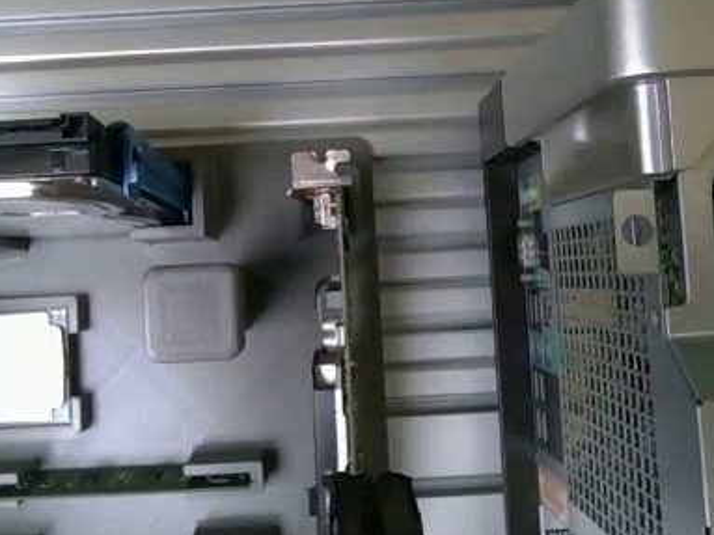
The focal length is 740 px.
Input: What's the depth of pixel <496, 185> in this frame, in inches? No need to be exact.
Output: 14 in
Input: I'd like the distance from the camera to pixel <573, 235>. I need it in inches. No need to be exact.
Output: 11 in
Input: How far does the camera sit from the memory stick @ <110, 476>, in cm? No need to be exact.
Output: 34 cm
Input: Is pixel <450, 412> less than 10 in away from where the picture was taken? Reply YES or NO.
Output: NO
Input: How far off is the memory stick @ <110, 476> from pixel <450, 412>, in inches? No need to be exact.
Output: 7 in
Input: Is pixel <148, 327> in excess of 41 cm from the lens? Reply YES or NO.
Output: NO
